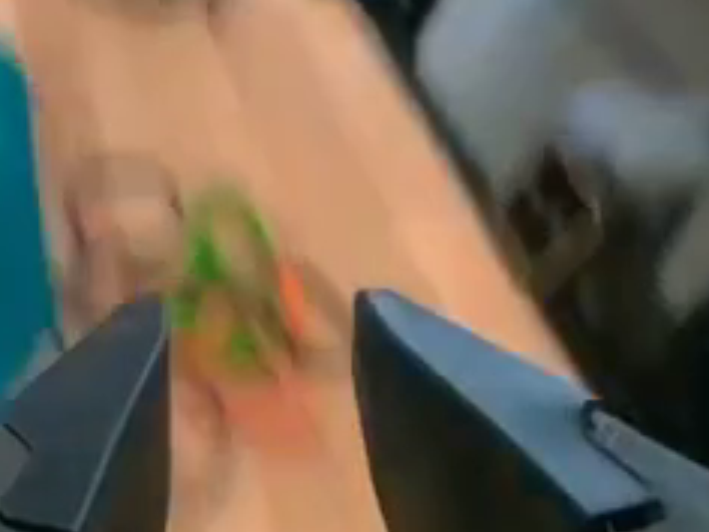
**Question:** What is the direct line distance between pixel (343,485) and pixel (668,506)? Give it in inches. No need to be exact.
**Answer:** 10 inches

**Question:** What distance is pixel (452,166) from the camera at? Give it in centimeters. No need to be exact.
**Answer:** 44 centimeters

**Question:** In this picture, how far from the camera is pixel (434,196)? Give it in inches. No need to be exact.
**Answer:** 17 inches

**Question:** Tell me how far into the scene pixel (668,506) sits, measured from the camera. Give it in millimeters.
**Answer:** 67 millimeters

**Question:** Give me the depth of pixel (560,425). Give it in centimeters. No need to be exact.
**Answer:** 8 centimeters

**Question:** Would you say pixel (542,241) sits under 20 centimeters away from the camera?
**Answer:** Nope

